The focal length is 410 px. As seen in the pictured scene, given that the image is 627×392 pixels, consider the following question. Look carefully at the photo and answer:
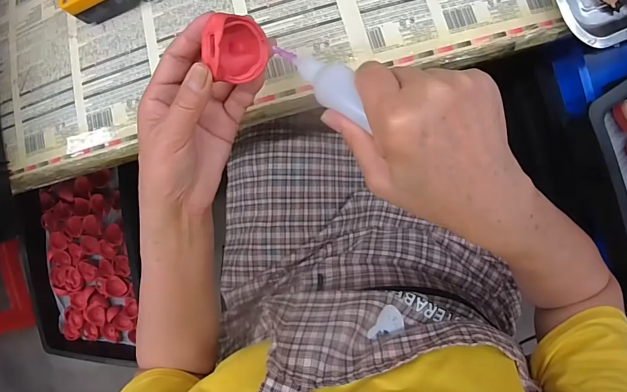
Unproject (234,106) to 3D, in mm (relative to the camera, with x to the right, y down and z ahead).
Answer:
(-59, -67, 300)

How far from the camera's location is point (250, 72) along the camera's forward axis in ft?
0.89

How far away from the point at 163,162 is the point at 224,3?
188 millimetres

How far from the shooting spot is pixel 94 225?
2.675ft

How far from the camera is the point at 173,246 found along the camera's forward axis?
0.31m

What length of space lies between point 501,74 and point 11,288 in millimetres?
1514

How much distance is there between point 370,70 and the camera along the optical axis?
21.6cm

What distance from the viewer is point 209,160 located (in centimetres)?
29.8

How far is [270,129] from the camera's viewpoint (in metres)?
0.52

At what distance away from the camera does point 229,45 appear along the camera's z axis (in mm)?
269

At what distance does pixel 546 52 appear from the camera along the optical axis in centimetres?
48.3

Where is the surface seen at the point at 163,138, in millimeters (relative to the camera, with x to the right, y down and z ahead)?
(-99, -36, 257)

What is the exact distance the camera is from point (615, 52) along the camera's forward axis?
1.448 ft

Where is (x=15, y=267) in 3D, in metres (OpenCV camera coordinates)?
(-0.965, 0.287, 1.085)
